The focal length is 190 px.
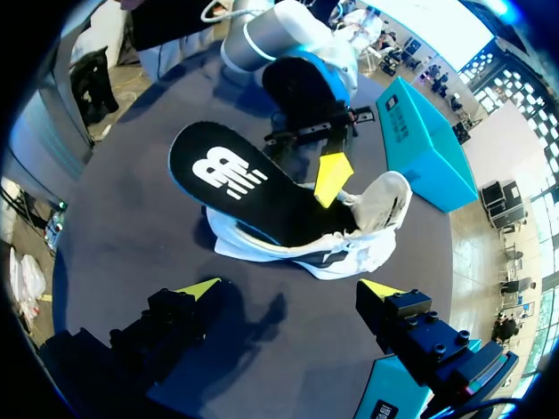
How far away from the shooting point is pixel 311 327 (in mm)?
236

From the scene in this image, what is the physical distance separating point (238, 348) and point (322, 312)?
0.448 feet

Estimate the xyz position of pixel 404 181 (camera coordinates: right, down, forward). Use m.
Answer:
(0.113, -0.026, 0.142)

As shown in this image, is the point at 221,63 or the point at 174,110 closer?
the point at 174,110

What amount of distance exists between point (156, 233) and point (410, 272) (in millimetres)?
481

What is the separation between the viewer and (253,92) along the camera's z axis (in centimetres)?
37.3

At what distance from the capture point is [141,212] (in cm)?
22.9

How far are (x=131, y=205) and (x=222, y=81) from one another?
347 mm

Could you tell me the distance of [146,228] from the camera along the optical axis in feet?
0.735

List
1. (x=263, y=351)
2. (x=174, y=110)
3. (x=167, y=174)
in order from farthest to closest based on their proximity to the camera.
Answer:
(x=174, y=110) → (x=167, y=174) → (x=263, y=351)

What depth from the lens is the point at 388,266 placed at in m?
0.306

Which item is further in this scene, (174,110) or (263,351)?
(174,110)

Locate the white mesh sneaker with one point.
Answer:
(376, 205)

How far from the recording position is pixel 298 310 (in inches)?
9.53

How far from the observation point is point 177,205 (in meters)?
0.249

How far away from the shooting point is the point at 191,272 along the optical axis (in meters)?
0.224

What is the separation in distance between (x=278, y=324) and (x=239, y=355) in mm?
74

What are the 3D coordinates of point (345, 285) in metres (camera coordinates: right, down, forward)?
(0.106, 0.123, 0.273)
